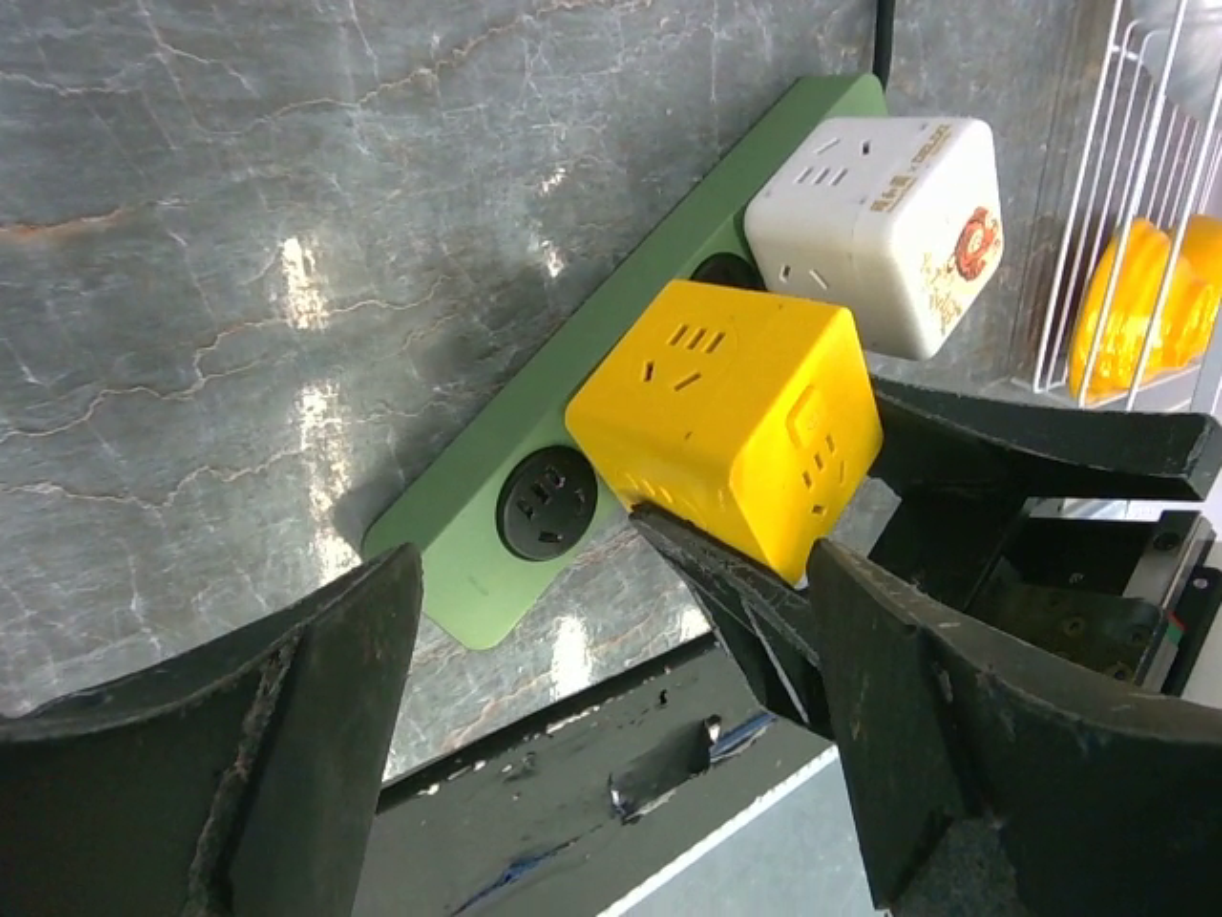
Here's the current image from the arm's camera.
> If a loop walks image rows from top to bottom, which of the yellow cube at pixel (728,415) or the green power strip does it hit last?
the green power strip
> Putting the green power strip and the yellow cube at pixel (728,415) in a lunchbox without changing their sideways order in the image, on which side does the green power strip end up: left or right?
left
> Which side of the yellow cube at pixel (728,415), right or left from the camera's view, can a gripper come in from sideways with no risk of bumping the green power strip?
right
